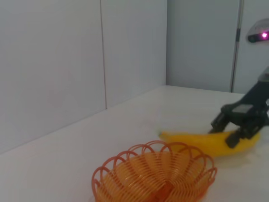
Which of the point at <177, 34> and the basket at <155, 174> is at the greater distance from the camera?
The point at <177, 34> is the farther one.
Of the banana at <197, 142> and the point at <222, 15>, which sits deeper in the scene?
the point at <222, 15>
Let me check the distance from the banana at <197, 142> to the basket at <155, 174>.
Around 10.3 centimeters, point to point.
What distance separates the point at <9, 39> from the camera?
It's about 45.4 centimeters away.
Estimate the distance between the camera and the point at <158, 15>.
The point at <158, 15> sits about 87.6 centimeters away.
